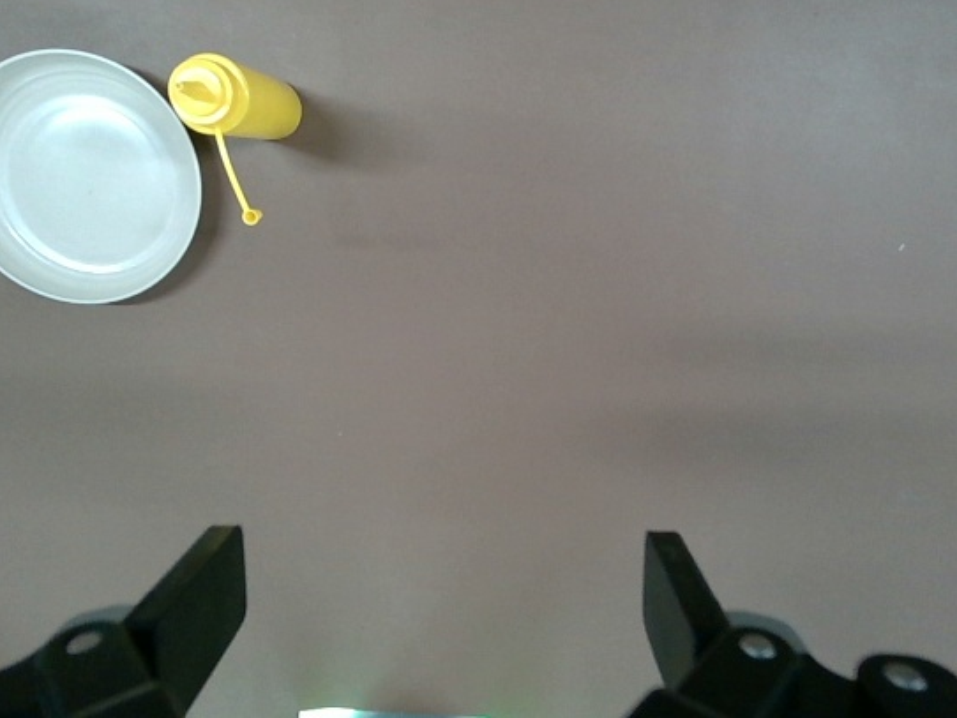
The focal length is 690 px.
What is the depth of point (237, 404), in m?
0.601
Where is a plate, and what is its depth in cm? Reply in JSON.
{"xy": [73, 175], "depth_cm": 55.3}
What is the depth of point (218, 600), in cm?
13.6
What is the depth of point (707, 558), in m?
0.638
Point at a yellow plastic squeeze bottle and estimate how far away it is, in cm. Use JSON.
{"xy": [221, 99], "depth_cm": 40.6}
